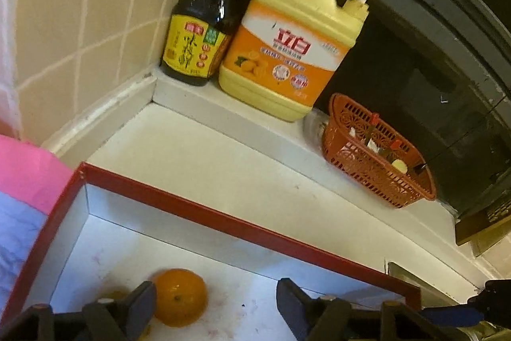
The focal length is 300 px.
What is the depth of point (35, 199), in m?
0.203
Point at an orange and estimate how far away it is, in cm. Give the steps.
Location: (181, 297)
Edges: (178, 268), (182, 327)
Span in pixels = sqrt((182 - 178)**2 + (327 - 268)**2) = 59 px
Real span ~ 4.2 cm
Distance = focal length * real span / span in pixels = 300 * 4.2 / 59 = 21.4 cm
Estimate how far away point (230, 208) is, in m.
0.353
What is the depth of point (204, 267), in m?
0.242
